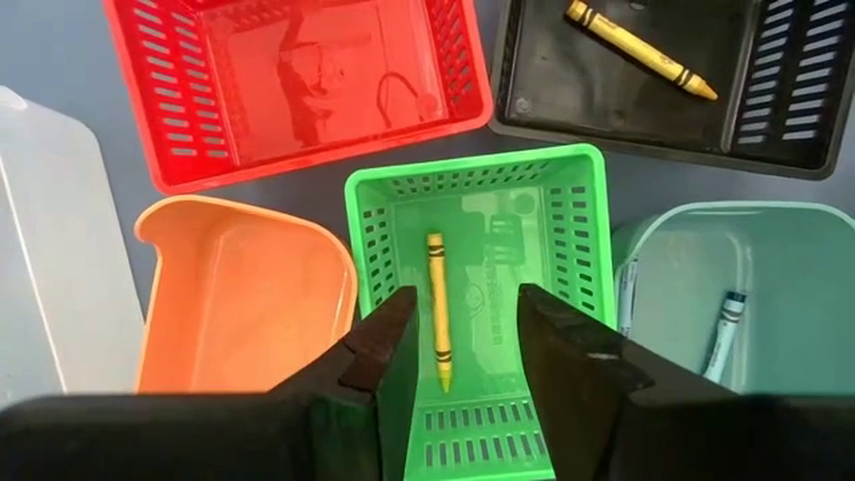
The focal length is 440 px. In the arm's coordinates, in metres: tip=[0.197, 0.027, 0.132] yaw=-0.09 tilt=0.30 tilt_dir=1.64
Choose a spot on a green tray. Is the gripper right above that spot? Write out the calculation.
Green tray: at (474, 286)
Where the gripper would land: (455, 255)
Gap right in the picture ≈ 0.011 m
Gap up in the picture ≈ -0.018 m
Picture right, in the arm's axes = (cos(yaw), sin(yaw)) = (cos(-0.09), sin(-0.09)) = (0.996, -0.090)
Picture up, in the arm's axes = (-sin(yaw), cos(yaw)) = (0.090, 0.996)
Move = gap right × picture right + gap up × picture up = 0.011 × (0.996, -0.090) + (-0.018) × (0.090, 0.996) = (0.009, -0.019) m
Goal = tip + move = (0.197, 0.027) + (0.009, -0.019) = (0.206, 0.008) m
Length of the move = √(0.009² + (-0.019)²) = 0.021 m
Lined up (within 0.02 m)? 0.021 ≥ 0.02, so no
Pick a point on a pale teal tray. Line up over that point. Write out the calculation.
Pale teal tray: at (752, 310)
Where the gripper would land: (455, 255)
Gap right in the picture ≈ 0.167 m
Gap up in the picture ≈ -0.030 m
Picture right, in the arm's axes = (cos(yaw), sin(yaw)) = (cos(-0.09), sin(-0.09)) = (0.996, -0.090)
Picture up, in the arm's axes = (-sin(yaw), cos(yaw)) = (0.090, 0.996)
Move = gap right × picture right + gap up × picture up = 0.167 × (0.996, -0.090) + (-0.030) × (0.090, 0.996) = (0.164, -0.045) m
Goal = tip + move = (0.197, 0.027) + (0.164, -0.045) = (0.361, -0.018) m
Length of the move = √(0.164² + (-0.045)²) = 0.170 m
Lined up before moving (within 0.02 m)? 0.170 ≥ 0.02, so no
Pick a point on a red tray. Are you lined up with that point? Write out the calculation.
Red tray: at (295, 80)
Where the gripper would land: (455, 255)
Gap right in the picture ≈ -0.088 m
Gap up in the picture ≈ 0.095 m
Picture right, in the arm's axes = (cos(yaw), sin(yaw)) = (cos(-0.09), sin(-0.09)) = (0.996, -0.090)
Picture up, in the arm's axes = (-sin(yaw), cos(yaw)) = (0.090, 0.996)
Move = gap right × picture right + gap up × picture up = -0.088 × (0.996, -0.090) + 0.095 × (0.090, 0.996) = (-0.079, 0.103) m
Goal = tip + move = (0.197, 0.027) + (-0.079, 0.103) = (0.118, 0.130) m
Length of the move = √((-0.079)² + 0.103²) = 0.130 m
Lined up (within 0.02 m)? 0.130 ≥ 0.02, so no
